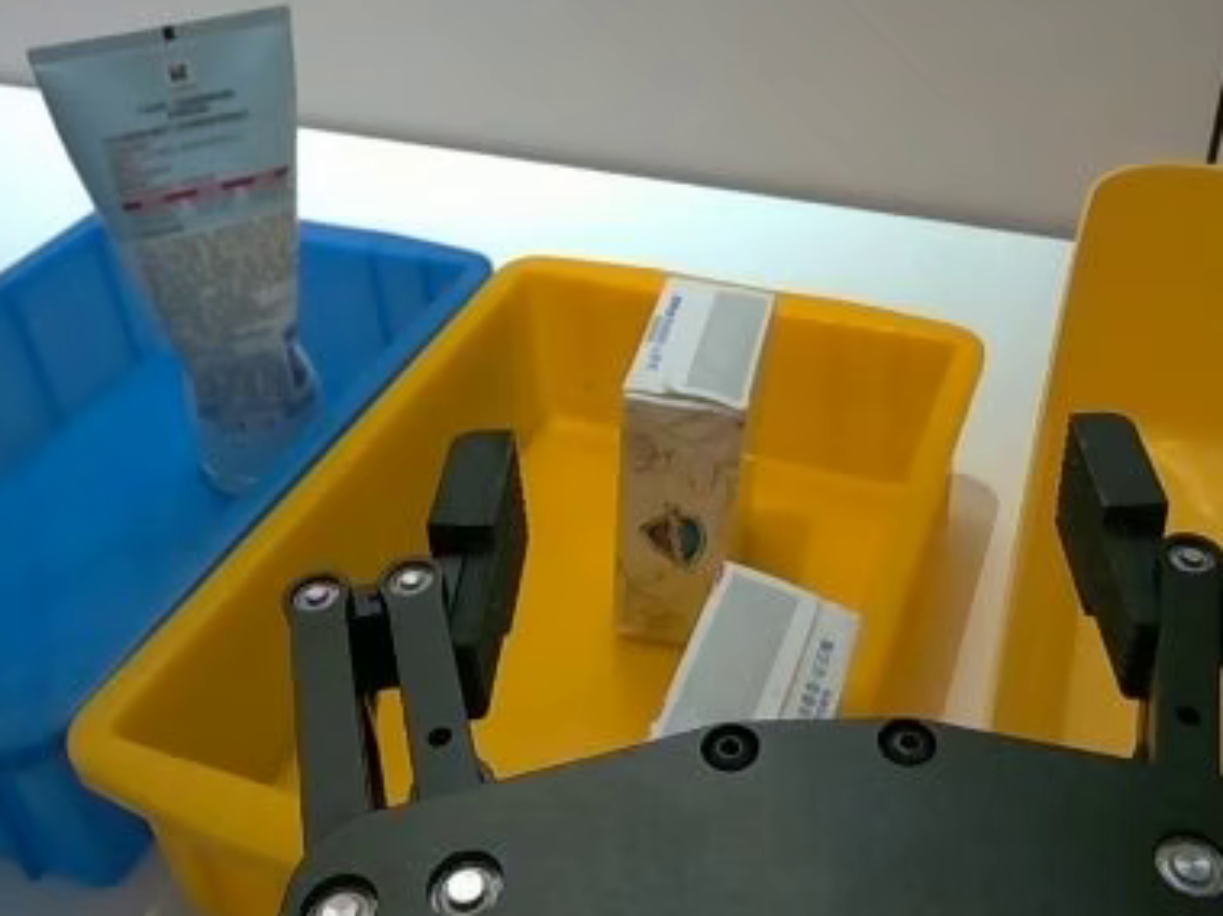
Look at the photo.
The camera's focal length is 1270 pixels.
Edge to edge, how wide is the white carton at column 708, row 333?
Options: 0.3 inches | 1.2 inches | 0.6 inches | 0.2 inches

1.2 inches

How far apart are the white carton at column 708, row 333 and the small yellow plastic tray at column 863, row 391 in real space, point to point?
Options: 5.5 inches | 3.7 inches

3.7 inches

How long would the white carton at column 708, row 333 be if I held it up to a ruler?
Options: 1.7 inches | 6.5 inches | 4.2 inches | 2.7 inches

4.2 inches

